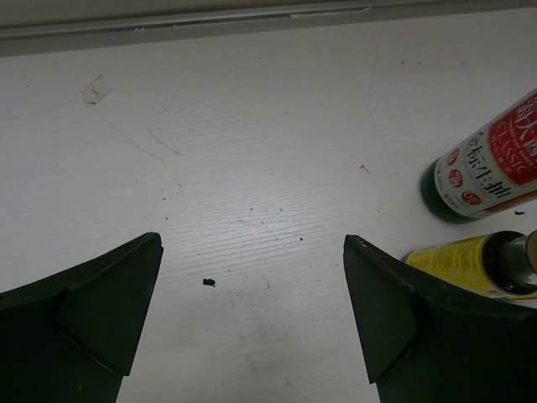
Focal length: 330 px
From the wrist camera, does the short bottle at pixel (491, 264) show up left or right of the gripper? Answer: right
Robot, how far forward along the tool axis is the short bottle at pixel (491, 264) from your fingertips in centimetres? Answer: approx. 0.9 cm
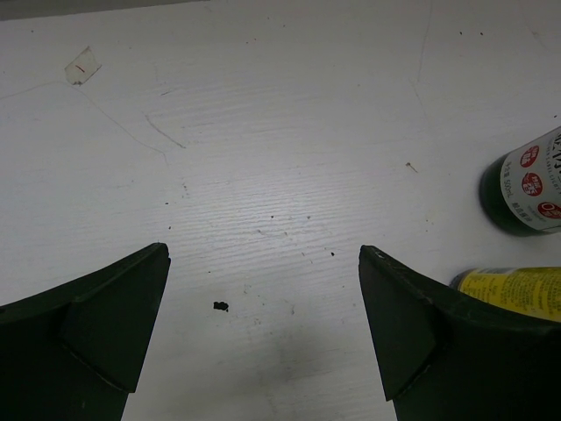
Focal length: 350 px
From the wrist camera, does the yellow-labelled bottle at pixel (529, 291) show up left or right of the gripper? Answer: right
Robot, how far forward along the tool axis is the short black-capped bottle at pixel (521, 183) from your fingertips in centimetres? Answer: approx. 7.4 cm
